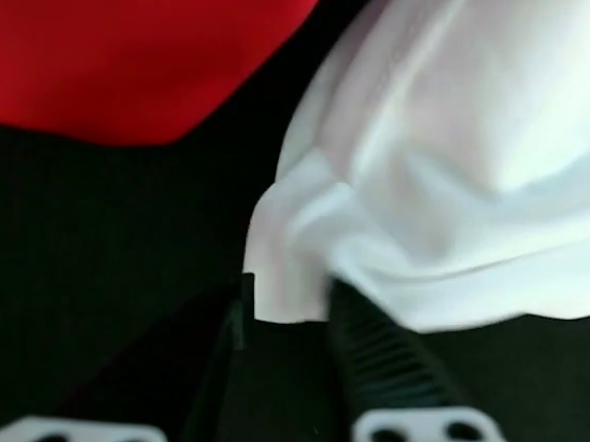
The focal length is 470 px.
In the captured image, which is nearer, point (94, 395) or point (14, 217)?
point (94, 395)

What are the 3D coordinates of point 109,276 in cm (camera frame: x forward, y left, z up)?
(18.1, 7.0, -2.1)

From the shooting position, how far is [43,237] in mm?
181

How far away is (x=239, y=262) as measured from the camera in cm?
17.0

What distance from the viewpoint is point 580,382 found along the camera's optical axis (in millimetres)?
161

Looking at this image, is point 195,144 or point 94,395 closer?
point 94,395

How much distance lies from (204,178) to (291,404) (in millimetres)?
93

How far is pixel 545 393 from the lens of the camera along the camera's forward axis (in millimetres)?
163

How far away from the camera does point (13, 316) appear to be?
19.5 centimetres

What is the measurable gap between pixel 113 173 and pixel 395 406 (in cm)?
12.8

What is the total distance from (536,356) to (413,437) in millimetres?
106

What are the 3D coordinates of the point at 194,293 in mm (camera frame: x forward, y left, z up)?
(177, 38, -27)

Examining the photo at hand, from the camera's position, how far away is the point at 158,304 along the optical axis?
0.594 feet

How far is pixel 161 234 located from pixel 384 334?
0.321 feet

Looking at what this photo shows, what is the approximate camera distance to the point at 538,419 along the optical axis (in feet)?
0.547

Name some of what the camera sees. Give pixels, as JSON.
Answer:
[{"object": "white shirt", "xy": [461, 154]}]

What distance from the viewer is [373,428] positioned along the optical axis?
0.255ft
